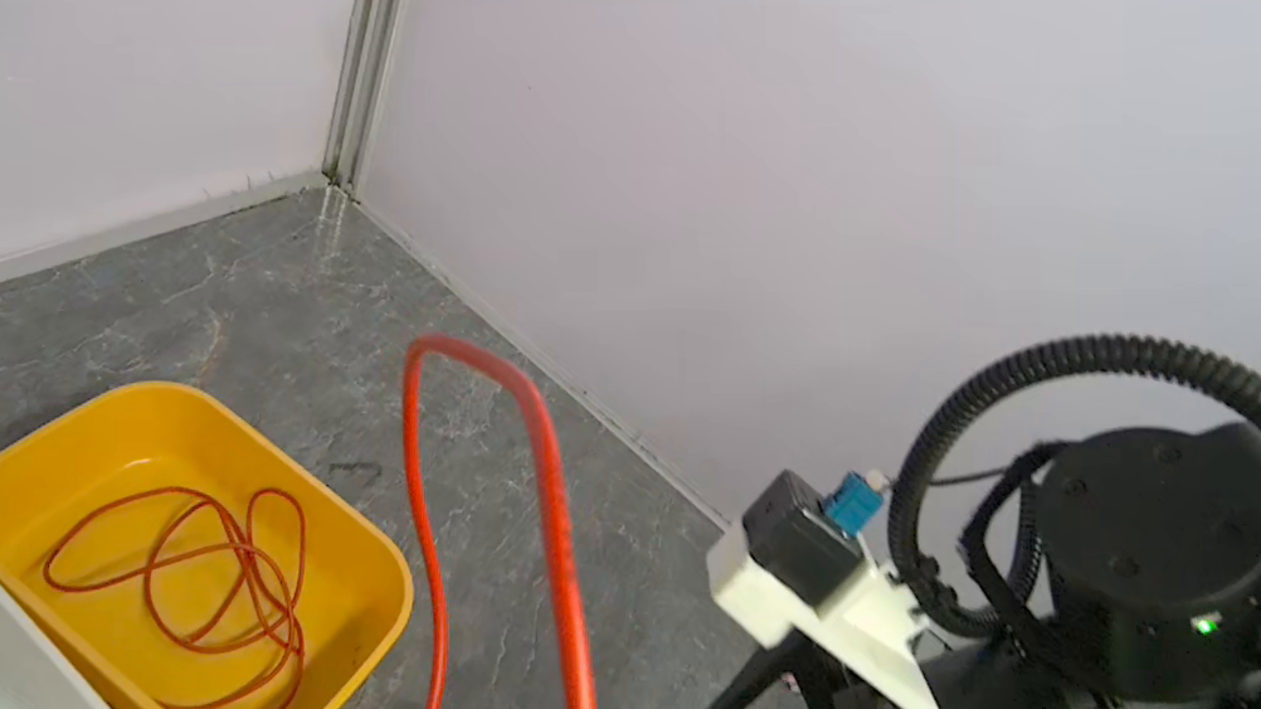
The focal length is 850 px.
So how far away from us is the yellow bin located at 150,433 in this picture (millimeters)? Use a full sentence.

Relative to the camera, the yellow bin located at 150,433 sits at a depth of 586 mm.

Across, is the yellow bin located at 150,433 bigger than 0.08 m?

Yes.

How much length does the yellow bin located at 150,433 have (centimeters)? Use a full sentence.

The estimate for the length of the yellow bin located at 150,433 is 24.5 cm.

